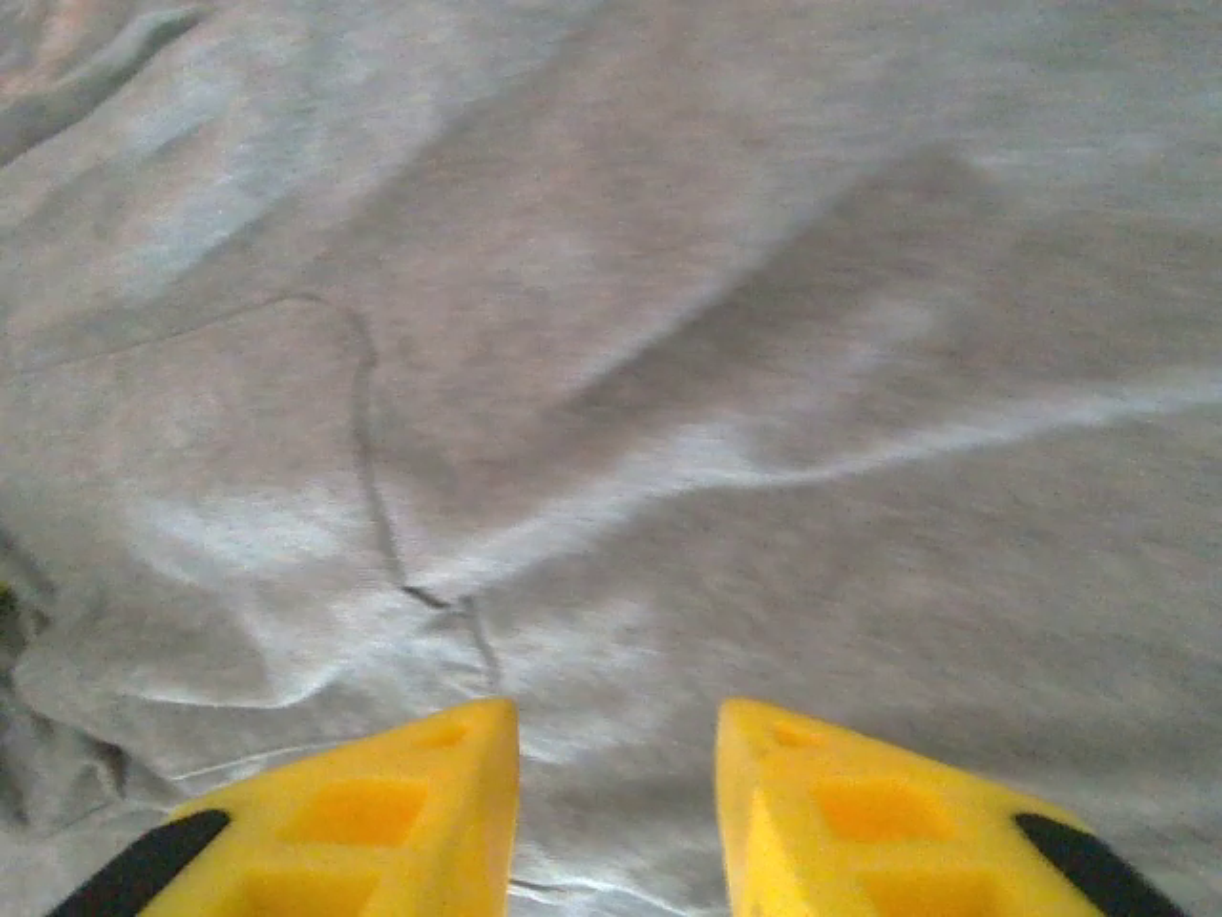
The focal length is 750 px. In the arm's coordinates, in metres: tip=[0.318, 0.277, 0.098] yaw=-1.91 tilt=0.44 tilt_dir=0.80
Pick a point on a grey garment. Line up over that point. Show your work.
Grey garment: at (732, 344)
Going straight down, the gripper lands at: (761, 523)
Offset right in the picture ≈ -0.009 m
Offset up in the picture ≈ 0.039 m
Picture right, in the arm's axes = (cos(yaw), sin(yaw)) = (cos(-1.91), sin(-1.91)) = (-0.333, -0.943)
Picture up, in the arm's axes = (-sin(yaw), cos(yaw)) = (0.943, -0.333)
Move = offset right * picture right + offset up * picture up = -0.009 * (-0.333, -0.943) + 0.039 * (0.943, -0.333) = (0.040, -0.005) m
Goal = tip + move = (0.318, 0.277) + (0.040, -0.005) = (0.358, 0.272) m
Distance to move = sqrt(0.040^2 + (-0.005)^2) = 0.040 m
Lined up to begin with (within 0.02 m)? 0.040 >= 0.02, so no
